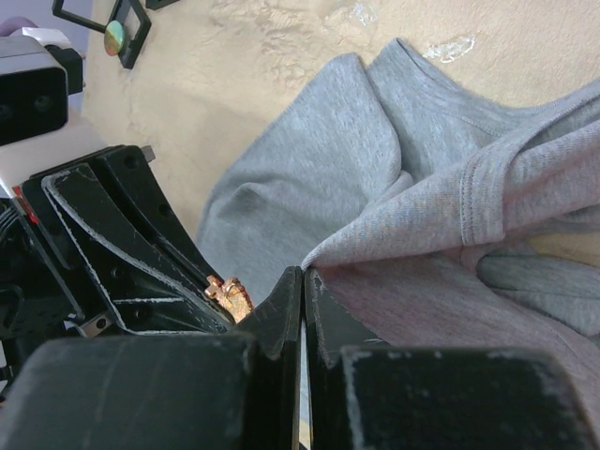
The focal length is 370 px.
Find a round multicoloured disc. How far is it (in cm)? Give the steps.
Pixel: (115, 30)
Endpoints: (114, 21), (114, 54)
Apparent size = 54 − 21 = 33 px
Physical size ≈ 4.1 cm
Depth = focal length × physical size ÷ apparent size = 370 × 4.1 ÷ 33 = 46.0 cm
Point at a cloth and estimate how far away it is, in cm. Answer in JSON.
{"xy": [392, 178], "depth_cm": 23.7}
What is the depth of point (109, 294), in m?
0.206
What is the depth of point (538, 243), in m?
0.201
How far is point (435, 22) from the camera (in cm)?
23.3
